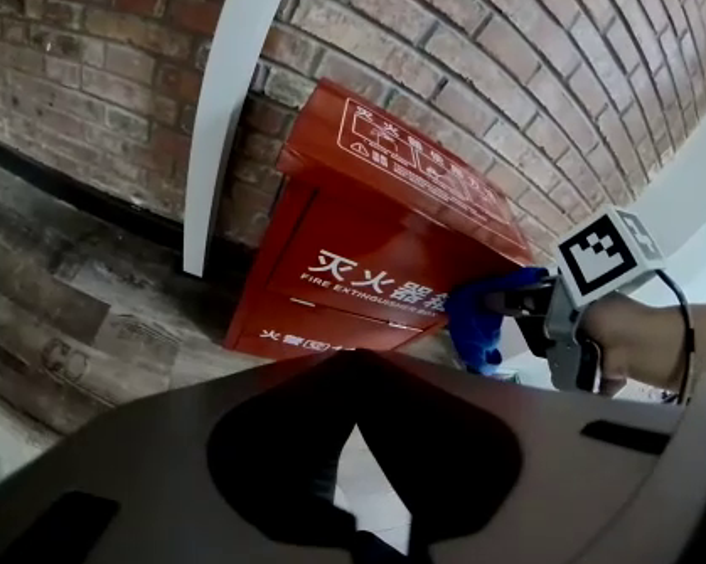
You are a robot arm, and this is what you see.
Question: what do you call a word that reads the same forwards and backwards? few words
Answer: a palindrome

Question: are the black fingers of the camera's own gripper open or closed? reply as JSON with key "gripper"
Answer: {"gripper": "closed"}

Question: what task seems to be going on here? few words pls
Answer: handling a fire extinguisher box

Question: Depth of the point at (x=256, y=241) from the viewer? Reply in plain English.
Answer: I'd estimate 0.599 meters.

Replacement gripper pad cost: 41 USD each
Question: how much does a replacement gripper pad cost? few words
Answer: 41 USD each

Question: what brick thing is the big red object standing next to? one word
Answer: Wall

